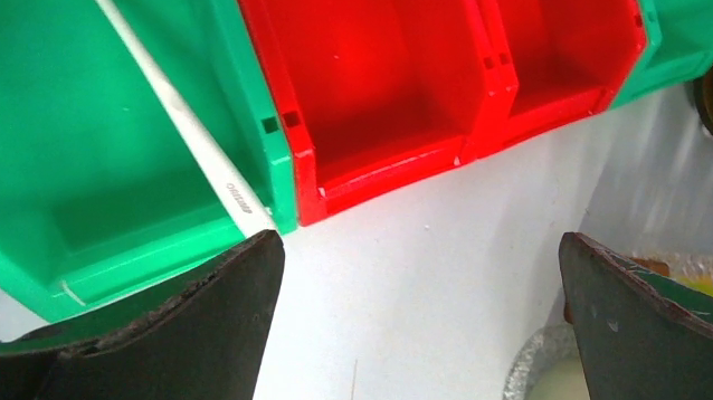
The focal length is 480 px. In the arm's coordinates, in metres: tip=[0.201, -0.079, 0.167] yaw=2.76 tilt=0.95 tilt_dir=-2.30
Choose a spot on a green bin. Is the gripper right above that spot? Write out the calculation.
Green bin: pixel (87, 215)
Where the gripper would land: (323, 222)
Gap right in the image: about -0.114 m
Gap up in the image: about 0.006 m
Image right, in the arm's axes = (cos(yaw), sin(yaw)) = (cos(2.76), sin(2.76)) = (-0.928, 0.372)
Image up, in the arm's axes = (-sin(yaw), cos(yaw)) = (-0.372, -0.928)
Move = gap right * image right + gap up * image up = -0.114 * (-0.928, 0.372) + 0.006 * (-0.372, -0.928) = (0.104, -0.048) m
New position = tip + move = (0.201, -0.079) + (0.104, -0.048) = (0.305, -0.127) m
Distance to move = sqrt(0.104^2 + (-0.048)^2) = 0.115 m
Lined up (within 0.02 m)? 0.115 >= 0.02, so no
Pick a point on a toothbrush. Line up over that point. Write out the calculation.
Toothbrush: pixel (238, 198)
Where the gripper would land: (323, 222)
Gap right in the image: about -0.045 m
Gap up in the image: about 0.014 m
Image right, in the arm's axes = (cos(yaw), sin(yaw)) = (cos(2.76), sin(2.76)) = (-0.928, 0.372)
Image up, in the arm's axes = (-sin(yaw), cos(yaw)) = (-0.372, -0.928)
Move = gap right * image right + gap up * image up = -0.045 * (-0.928, 0.372) + 0.014 * (-0.372, -0.928) = (0.037, -0.030) m
New position = tip + move = (0.201, -0.079) + (0.037, -0.030) = (0.238, -0.109) m
Distance to move = sqrt(0.037^2 + (-0.030)^2) = 0.048 m
Already lined up (within 0.02 m)? 0.048 >= 0.02, so no
